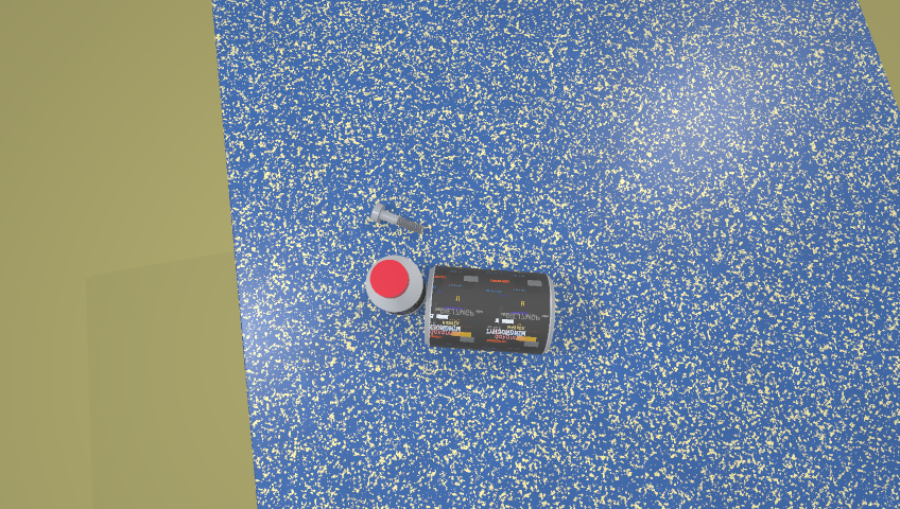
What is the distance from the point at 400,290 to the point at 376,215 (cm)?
12 cm
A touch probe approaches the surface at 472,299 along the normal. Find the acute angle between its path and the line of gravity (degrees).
8 deg
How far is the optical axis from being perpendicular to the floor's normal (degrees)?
80 deg
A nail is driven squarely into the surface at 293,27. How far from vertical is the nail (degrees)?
0 deg
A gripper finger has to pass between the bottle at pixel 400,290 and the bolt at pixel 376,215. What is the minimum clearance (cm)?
4 cm
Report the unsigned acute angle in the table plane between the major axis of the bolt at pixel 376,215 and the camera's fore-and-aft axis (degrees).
66 deg
